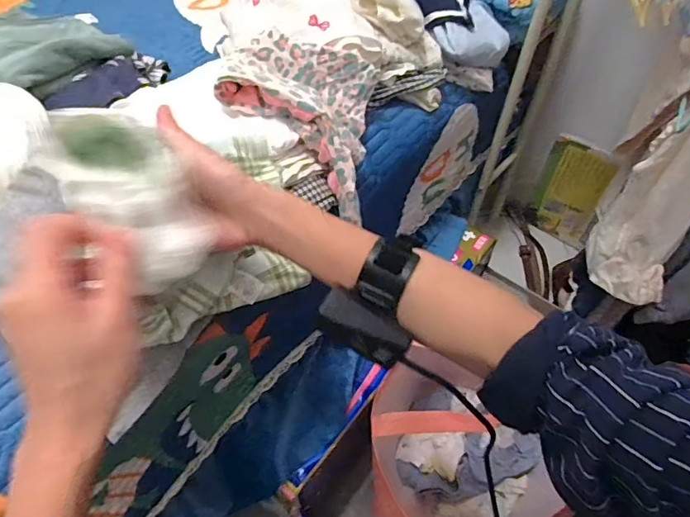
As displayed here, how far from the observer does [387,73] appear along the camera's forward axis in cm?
63.5

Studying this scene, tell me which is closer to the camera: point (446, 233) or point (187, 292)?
point (187, 292)

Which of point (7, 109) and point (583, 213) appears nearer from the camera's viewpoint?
point (7, 109)

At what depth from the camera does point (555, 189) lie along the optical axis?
3.488ft

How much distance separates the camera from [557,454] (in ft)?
1.016

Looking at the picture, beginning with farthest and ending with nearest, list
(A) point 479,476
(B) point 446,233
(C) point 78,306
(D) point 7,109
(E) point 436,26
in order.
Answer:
(B) point 446,233 > (A) point 479,476 > (E) point 436,26 > (D) point 7,109 > (C) point 78,306

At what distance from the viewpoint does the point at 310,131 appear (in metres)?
0.525

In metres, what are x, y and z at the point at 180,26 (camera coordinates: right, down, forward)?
(-0.263, -0.372, 0.775)

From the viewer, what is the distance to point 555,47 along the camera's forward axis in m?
0.804

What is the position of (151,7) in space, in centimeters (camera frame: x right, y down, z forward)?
(-32.3, -42.1, 81.4)

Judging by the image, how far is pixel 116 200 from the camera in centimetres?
28.1

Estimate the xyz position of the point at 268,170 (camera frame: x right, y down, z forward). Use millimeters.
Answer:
(-76, -88, 480)

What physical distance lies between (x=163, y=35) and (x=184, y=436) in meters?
0.598

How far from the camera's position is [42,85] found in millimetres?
544

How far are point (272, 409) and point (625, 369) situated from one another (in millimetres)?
488

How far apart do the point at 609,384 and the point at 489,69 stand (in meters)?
0.599

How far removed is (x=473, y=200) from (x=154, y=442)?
703 mm

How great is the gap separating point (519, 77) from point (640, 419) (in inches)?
24.84

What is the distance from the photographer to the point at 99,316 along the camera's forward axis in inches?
10.14

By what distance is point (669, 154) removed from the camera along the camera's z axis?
1.678 feet

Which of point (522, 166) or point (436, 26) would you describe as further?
point (522, 166)

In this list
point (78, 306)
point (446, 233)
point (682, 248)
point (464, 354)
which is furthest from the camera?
point (446, 233)

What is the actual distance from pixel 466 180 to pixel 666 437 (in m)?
0.710
